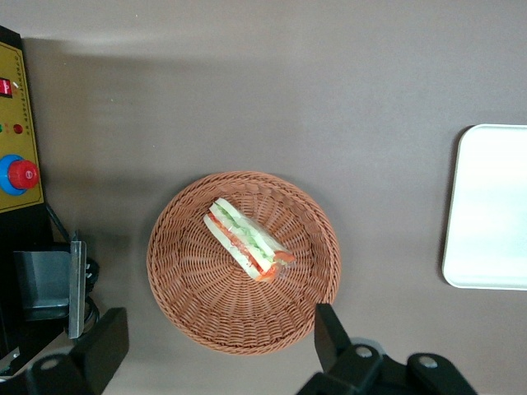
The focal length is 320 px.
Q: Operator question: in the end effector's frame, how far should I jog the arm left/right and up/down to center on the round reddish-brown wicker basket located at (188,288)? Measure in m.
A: left: 0.114, then down: 0.153
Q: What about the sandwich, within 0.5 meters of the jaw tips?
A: Yep.
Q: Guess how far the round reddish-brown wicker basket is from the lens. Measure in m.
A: 0.533
